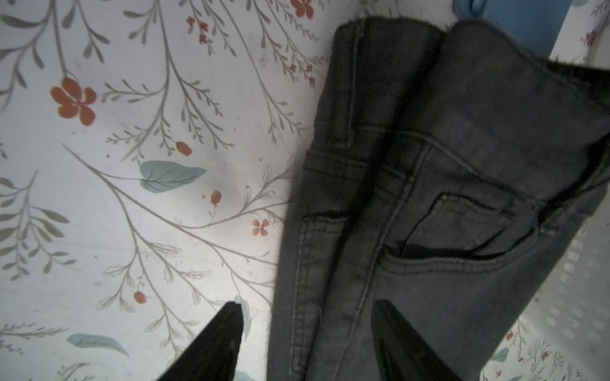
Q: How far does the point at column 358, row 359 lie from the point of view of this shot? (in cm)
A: The camera is 13.8 cm from the point at column 358, row 359.
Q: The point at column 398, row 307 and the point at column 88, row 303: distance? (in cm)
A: I'd say 17.9 cm.
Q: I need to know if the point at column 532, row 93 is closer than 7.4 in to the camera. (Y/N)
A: Y
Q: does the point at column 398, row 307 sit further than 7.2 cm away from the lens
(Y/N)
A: Y
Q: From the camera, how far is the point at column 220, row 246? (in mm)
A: I'd say 134 mm.
